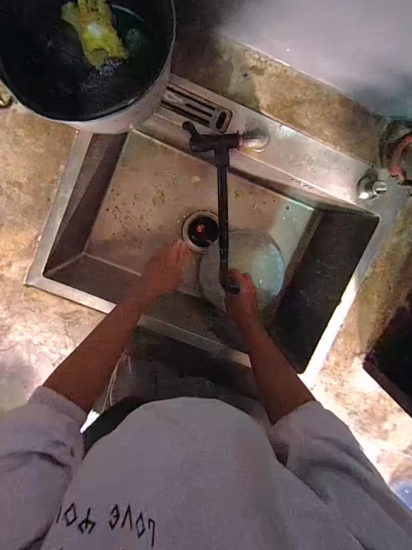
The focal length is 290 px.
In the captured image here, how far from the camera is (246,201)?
725 millimetres

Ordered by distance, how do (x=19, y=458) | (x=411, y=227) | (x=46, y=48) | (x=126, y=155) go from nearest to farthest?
(x=19, y=458), (x=46, y=48), (x=411, y=227), (x=126, y=155)

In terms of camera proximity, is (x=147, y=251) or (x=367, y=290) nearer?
(x=367, y=290)

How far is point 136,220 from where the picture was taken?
0.710 metres

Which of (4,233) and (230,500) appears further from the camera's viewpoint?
(4,233)

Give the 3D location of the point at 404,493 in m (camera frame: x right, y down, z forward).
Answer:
(0.978, 1.053, 1.643)

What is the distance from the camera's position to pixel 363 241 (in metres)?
0.577

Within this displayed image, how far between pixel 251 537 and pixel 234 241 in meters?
0.563

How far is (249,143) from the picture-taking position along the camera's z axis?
1.489ft

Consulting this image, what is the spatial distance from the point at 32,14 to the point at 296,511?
688 millimetres

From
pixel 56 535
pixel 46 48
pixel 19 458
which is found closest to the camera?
pixel 56 535

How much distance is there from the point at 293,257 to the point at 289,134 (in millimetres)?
348

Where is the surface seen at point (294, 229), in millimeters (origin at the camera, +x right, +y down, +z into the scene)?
(230, -128, 753)

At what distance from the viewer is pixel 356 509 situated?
1.008 feet

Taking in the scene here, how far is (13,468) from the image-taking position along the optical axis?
27.1cm

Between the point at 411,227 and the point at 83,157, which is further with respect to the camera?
the point at 411,227

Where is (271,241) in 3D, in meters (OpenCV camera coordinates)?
(0.169, -0.096, 0.749)

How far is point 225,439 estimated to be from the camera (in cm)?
36.4

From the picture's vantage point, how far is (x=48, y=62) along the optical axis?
0.401m

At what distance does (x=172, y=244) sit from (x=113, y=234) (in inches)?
6.06

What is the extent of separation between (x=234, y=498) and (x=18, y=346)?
0.463 metres

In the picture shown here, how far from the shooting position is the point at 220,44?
0.437m

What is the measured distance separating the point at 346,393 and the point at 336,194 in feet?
1.354
